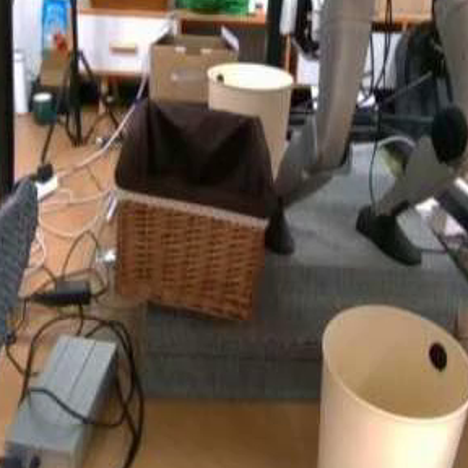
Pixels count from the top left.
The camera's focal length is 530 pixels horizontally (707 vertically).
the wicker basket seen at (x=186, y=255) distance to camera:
42.4 inches
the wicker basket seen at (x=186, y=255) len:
11.6 inches
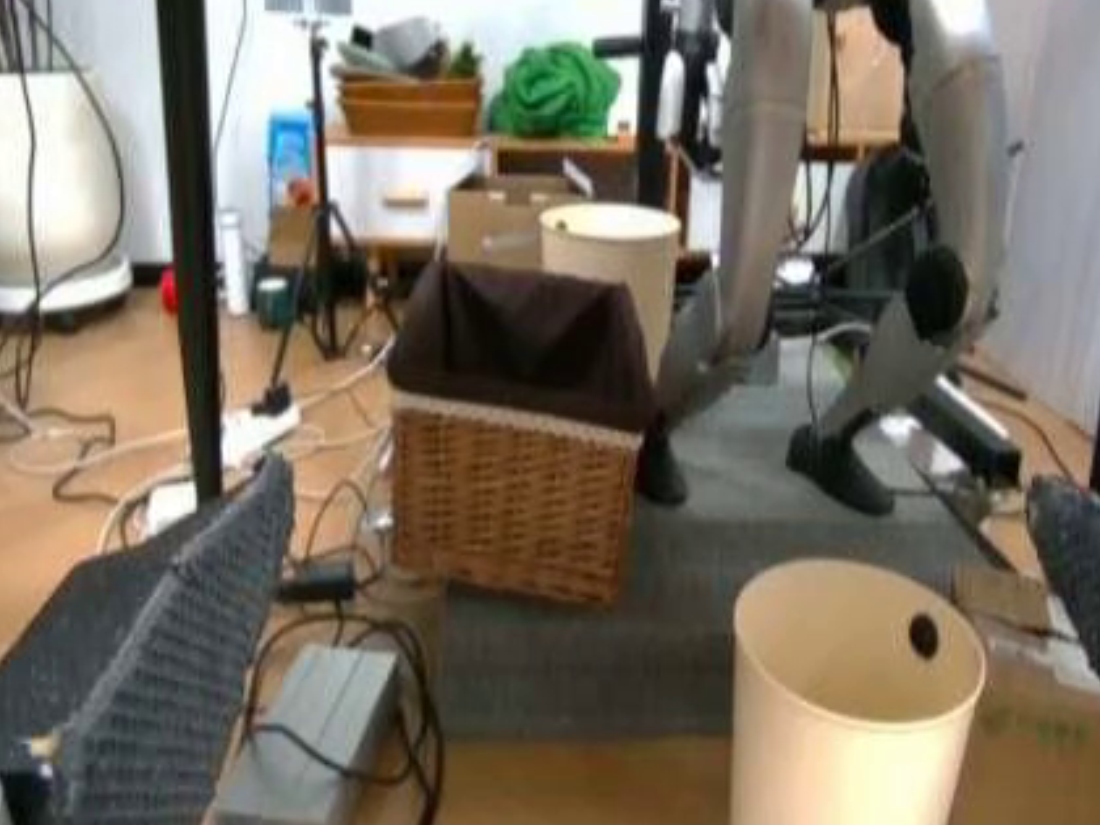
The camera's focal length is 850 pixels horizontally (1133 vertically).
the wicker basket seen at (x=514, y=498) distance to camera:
41.5 inches
